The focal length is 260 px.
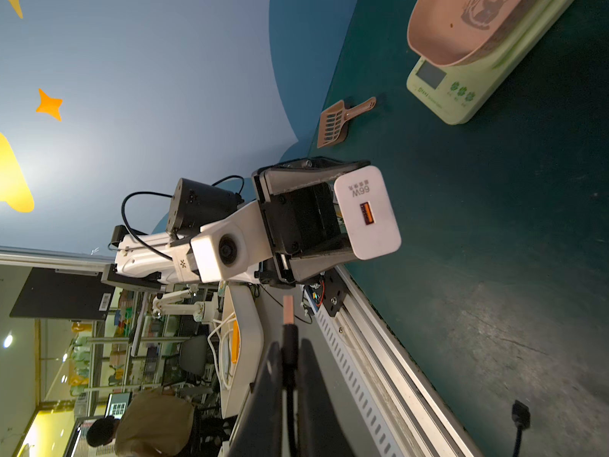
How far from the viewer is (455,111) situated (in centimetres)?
33.4

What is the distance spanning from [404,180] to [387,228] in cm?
29.8

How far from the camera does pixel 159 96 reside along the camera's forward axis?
1.935 feet

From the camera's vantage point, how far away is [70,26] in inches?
18.48

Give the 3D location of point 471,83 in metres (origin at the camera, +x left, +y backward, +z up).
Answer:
(-0.198, -0.317, 0.162)

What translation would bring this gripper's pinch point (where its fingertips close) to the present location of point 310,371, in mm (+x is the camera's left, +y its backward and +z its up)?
(-9, 12, 3)

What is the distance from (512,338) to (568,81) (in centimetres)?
23.4

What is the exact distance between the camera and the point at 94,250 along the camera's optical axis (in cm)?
71.0

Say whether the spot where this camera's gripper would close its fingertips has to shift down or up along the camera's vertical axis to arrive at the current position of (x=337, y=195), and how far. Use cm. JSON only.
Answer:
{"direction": "up", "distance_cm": 6.3}

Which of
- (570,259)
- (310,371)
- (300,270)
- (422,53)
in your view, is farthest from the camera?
(422,53)

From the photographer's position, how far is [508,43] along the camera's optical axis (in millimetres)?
274

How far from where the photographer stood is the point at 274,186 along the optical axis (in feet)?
0.619

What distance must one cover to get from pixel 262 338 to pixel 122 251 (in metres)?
0.497

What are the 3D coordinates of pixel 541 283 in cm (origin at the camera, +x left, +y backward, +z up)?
(-21.7, -25.8, -4.7)

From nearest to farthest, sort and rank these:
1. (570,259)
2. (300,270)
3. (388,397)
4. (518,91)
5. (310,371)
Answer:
(310,371) → (300,270) → (570,259) → (518,91) → (388,397)

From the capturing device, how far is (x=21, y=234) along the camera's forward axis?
2.048 ft

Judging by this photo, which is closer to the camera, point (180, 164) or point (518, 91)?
point (518, 91)

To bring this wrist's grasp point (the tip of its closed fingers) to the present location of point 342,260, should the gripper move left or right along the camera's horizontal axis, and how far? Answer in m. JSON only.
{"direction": "right", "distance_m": 0.033}

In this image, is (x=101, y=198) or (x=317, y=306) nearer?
(x=317, y=306)

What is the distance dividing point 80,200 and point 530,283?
90.4 centimetres

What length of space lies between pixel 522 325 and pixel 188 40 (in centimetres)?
74.9

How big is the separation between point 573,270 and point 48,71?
886mm

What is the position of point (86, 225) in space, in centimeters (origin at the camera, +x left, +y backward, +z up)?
(61.1, -66.9, 0.7)

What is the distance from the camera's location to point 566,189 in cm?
25.0

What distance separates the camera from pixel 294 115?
2.388ft

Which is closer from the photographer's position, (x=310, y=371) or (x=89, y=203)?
(x=310, y=371)

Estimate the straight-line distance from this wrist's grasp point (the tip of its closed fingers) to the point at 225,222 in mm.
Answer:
93
